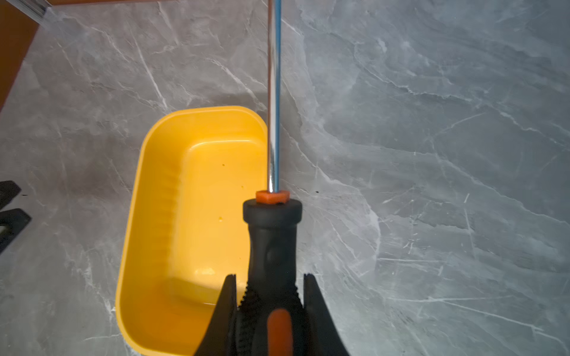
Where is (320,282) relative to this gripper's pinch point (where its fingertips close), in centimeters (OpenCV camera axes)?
(5.1, 7.3, 14.5)

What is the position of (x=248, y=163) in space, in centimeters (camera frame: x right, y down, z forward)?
(-4.5, -1.3, 28.5)

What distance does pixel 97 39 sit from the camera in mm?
405

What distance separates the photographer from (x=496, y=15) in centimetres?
27.1

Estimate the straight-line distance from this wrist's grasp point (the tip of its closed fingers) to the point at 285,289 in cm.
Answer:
1.6

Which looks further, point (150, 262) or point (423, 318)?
point (150, 262)

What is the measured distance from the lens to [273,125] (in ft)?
0.28

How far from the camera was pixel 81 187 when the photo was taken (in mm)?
332

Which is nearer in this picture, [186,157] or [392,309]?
[392,309]

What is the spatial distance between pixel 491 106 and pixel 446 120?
5.3 centimetres

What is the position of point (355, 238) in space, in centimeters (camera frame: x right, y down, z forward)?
(9.2, 7.4, 24.3)

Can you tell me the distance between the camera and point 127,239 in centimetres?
22.1

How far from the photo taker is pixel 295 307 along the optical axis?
2.87 inches

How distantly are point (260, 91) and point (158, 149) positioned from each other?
165 mm

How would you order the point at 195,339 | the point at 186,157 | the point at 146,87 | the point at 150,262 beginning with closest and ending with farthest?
1. the point at 195,339
2. the point at 150,262
3. the point at 186,157
4. the point at 146,87

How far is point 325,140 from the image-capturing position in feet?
0.90

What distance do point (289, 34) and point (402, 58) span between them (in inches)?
6.83

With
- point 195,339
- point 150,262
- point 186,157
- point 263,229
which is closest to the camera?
point 263,229

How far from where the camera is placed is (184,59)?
1.155ft

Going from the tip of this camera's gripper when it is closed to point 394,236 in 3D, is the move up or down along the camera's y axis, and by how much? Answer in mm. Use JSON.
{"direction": "down", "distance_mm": 20}

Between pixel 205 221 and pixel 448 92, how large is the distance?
36.2cm

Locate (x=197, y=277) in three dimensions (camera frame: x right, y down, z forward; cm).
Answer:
(-10.7, 12.9, 26.3)

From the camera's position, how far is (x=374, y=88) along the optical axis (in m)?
0.28

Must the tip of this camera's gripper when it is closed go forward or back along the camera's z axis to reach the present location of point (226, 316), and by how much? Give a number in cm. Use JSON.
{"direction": "back", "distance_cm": 2.6}

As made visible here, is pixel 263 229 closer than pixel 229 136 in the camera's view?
Yes

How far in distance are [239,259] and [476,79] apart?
1.236ft

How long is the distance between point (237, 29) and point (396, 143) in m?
0.31
